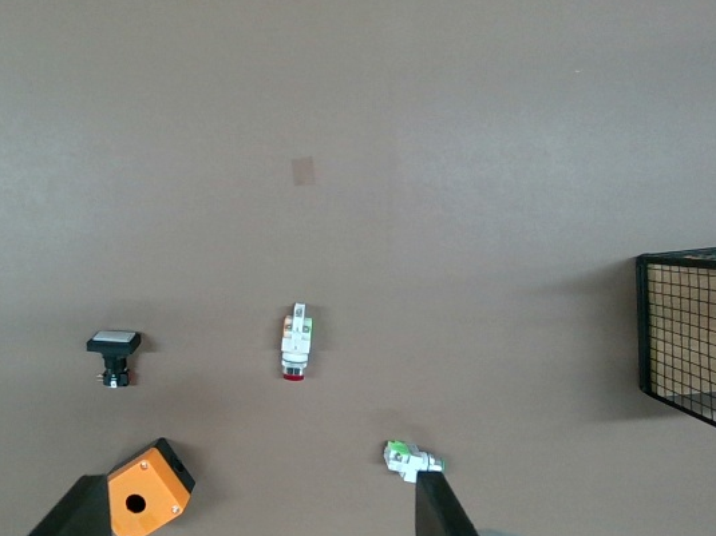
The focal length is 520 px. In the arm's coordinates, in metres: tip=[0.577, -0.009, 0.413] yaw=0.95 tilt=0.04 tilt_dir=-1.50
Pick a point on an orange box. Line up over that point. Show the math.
Orange box: at (145, 493)
Where the gripper would land: (302, 301)
Gap right in the picture ≈ -0.168 m
Gap up in the picture ≈ -0.194 m
Picture right, in the arm's axes = (cos(yaw), sin(yaw)) = (cos(0.95), sin(0.95)) = (0.582, 0.813)
Picture up, in the arm's axes = (-sin(yaw), cos(yaw)) = (-0.813, 0.582)
Move = gap right * picture right + gap up * picture up = -0.168 * (0.582, 0.813) + (-0.194) * (-0.813, 0.582) = (0.060, -0.249) m
Goal = tip + move = (0.577, -0.009) + (0.060, -0.249) = (0.637, -0.258) m
Distance to move = sqrt(0.060^2 + (-0.249)^2) = 0.256 m
Already lined up (within 0.02 m)? 0.256 >= 0.02, so no
